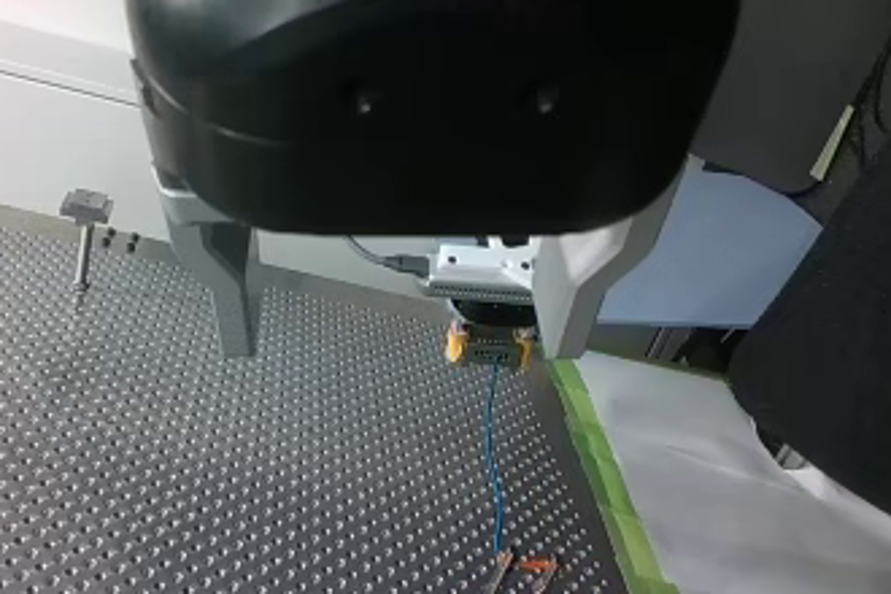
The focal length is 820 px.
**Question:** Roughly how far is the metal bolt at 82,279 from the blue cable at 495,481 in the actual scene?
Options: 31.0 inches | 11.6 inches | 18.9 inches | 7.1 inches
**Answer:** 18.9 inches

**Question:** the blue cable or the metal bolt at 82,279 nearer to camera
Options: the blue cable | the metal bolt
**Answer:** the blue cable

